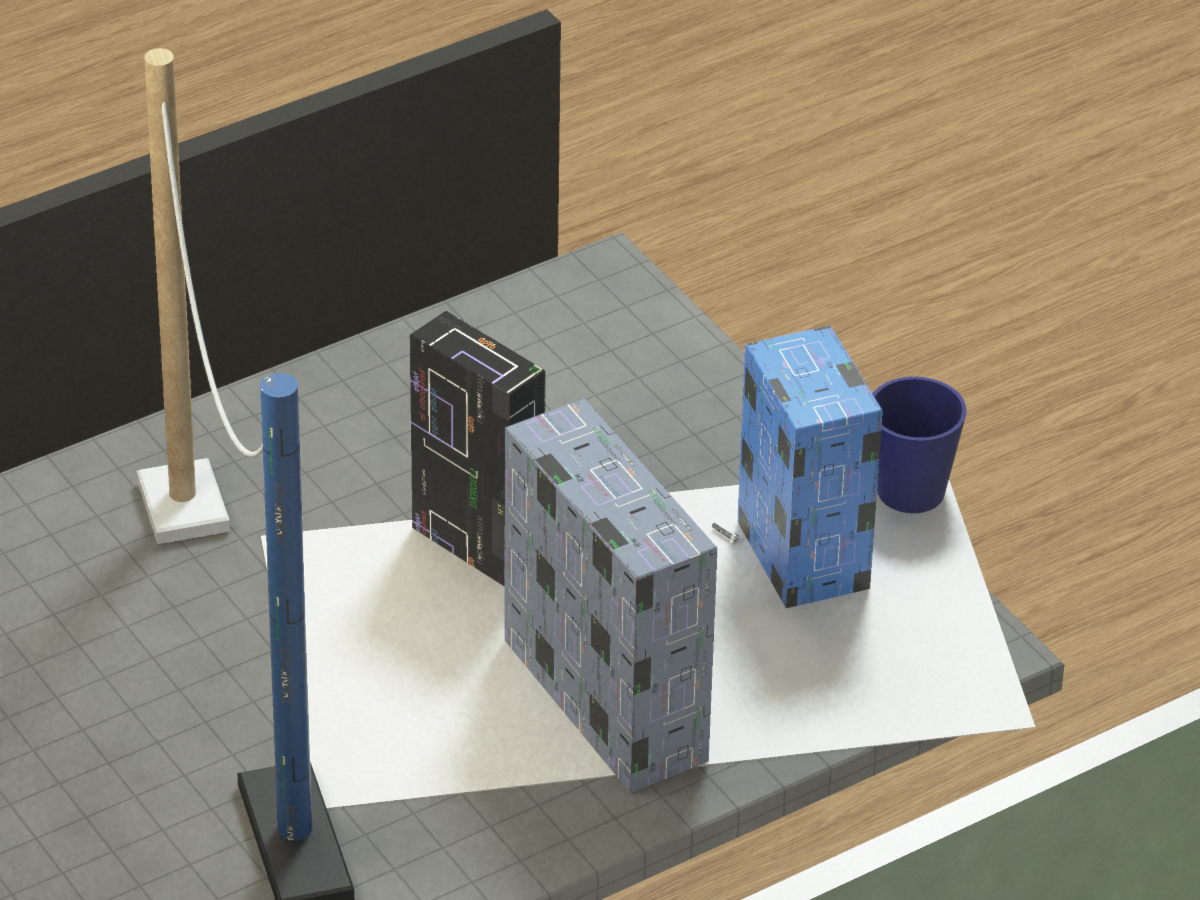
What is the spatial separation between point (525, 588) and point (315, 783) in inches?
7.90

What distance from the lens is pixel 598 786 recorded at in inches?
131.27

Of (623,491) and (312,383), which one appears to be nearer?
(623,491)

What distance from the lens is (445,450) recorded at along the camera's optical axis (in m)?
3.448

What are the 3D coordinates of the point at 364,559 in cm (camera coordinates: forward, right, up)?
(350.2, -16.7, -7.8)

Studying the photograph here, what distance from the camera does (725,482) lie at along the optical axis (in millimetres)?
3572

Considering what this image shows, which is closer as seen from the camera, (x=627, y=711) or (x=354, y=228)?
(x=627, y=711)

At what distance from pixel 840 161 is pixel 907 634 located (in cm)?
181.4

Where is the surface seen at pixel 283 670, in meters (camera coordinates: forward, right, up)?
(3.169, -0.204, -0.142)

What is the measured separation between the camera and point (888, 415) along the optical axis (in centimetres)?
354.8

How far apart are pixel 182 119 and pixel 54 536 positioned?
178.3cm

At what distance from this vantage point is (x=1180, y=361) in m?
4.971

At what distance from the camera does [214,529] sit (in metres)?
3.515

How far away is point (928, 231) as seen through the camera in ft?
16.813

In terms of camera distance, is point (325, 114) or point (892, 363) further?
point (892, 363)

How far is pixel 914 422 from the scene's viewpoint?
3559mm

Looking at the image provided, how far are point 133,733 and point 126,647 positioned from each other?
8.6cm

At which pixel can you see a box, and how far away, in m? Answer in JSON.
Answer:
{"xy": [609, 594], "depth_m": 3.246}
